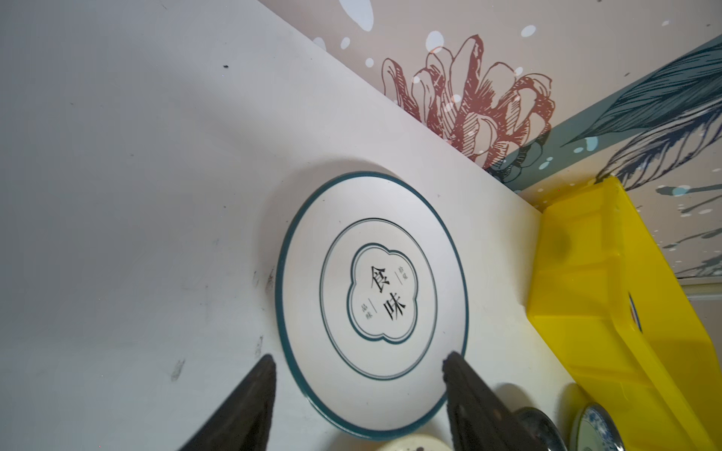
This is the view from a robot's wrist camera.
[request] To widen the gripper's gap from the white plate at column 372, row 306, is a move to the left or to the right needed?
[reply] Left
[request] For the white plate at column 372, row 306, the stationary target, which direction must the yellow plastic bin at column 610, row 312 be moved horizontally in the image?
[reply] Left
